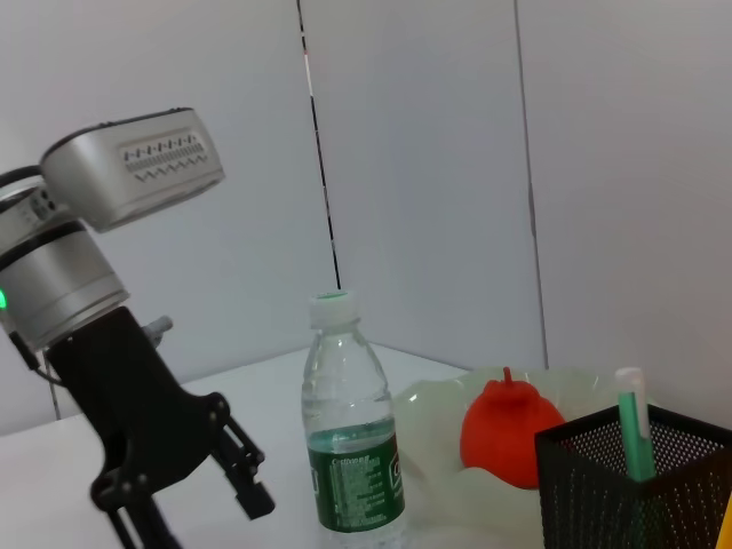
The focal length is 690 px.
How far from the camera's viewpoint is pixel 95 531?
0.553 meters

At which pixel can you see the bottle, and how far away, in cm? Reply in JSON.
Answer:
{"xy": [352, 459], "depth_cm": 43.2}

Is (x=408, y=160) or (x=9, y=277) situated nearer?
(x=9, y=277)

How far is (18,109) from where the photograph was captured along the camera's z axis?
2.635 feet

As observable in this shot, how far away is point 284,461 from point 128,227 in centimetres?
40.4

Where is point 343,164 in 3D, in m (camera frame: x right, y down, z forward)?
(-0.041, -0.153, 0.945)

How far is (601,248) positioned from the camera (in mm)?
611

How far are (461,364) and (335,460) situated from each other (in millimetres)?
410

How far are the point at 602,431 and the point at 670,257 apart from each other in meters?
0.233

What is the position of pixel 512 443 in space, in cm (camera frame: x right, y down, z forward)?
(10.3, 12.4, 51.5)

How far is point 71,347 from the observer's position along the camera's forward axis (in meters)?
0.343

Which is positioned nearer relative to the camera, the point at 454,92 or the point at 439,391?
the point at 439,391

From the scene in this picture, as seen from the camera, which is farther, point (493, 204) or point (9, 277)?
point (493, 204)

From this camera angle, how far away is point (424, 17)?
29.11 inches

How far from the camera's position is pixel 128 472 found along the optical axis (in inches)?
13.38

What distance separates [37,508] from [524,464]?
1.375 feet

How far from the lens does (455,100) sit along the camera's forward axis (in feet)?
2.380

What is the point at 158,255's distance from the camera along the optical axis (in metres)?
0.899
